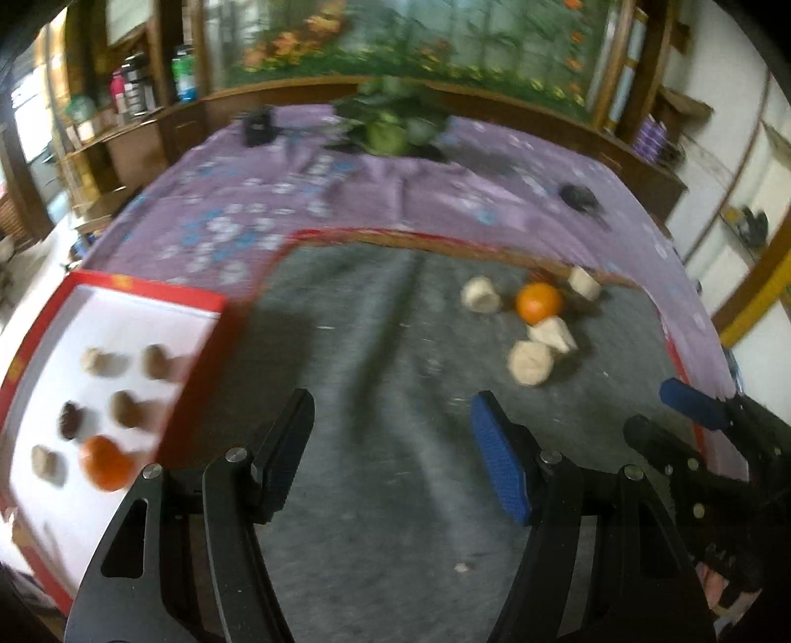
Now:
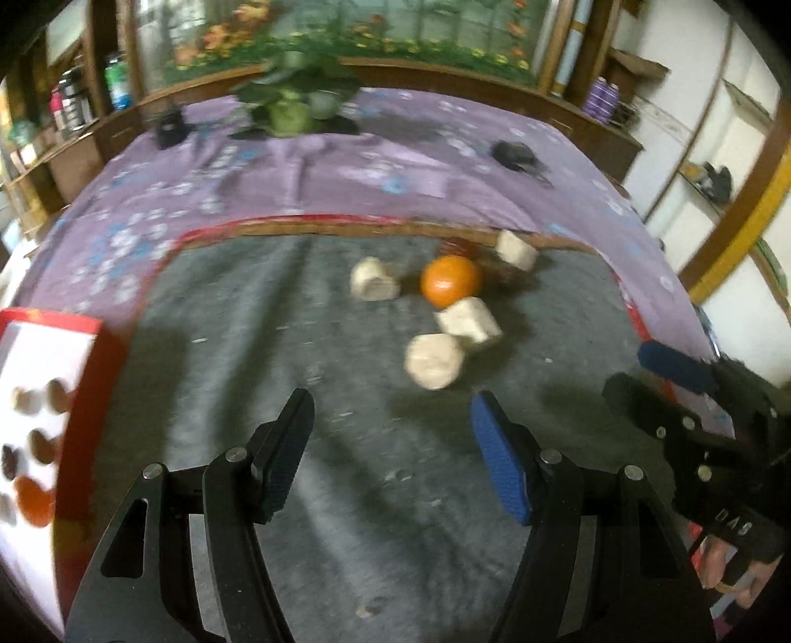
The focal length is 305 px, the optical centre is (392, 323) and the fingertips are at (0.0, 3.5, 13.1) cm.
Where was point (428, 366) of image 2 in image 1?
[526, 366]
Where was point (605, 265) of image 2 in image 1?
[650, 302]
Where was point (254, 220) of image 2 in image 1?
[370, 230]
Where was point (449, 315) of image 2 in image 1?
[539, 329]
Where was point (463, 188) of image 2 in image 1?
[542, 226]
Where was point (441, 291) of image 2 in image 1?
[534, 309]
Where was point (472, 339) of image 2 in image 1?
[558, 349]
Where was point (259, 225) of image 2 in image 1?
[375, 235]
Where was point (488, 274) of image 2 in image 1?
[566, 300]
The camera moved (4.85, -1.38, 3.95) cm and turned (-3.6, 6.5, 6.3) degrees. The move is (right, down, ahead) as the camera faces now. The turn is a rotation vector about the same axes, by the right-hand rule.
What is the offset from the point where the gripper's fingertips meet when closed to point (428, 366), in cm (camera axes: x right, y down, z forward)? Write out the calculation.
In image 1: (526, 366)
Lens distortion: too large to triangulate
Estimated depth ≈ 14.8 cm
Right of the camera = (x - centre x) * depth / focal length = (428 - 392) * 14.8 / 305 = 1.7 cm
Down from the camera = (y - centre y) * depth / focal length = (366 - 323) * 14.8 / 305 = 2.1 cm
From the fingertips = (right, down, depth) - fingertips = (1.7, 2.1, 14.8) - (0.0, 3.5, 13.1) = (1.7, -1.4, 1.7) cm
Between the fingers? no
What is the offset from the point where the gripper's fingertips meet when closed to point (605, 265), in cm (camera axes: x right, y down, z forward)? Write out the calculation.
In image 1: (650, 302)
Lens distortion: too large to triangulate
Estimated depth ≈ 22.5 cm
Right of the camera ≈ 19.5 cm
Down from the camera ≈ -5.2 cm
From the fingertips = (right, down, depth) - fingertips = (19.5, -5.2, 22.5) - (0.0, 3.5, 13.1) = (19.5, -8.7, 9.4) cm
Between the fingers? no
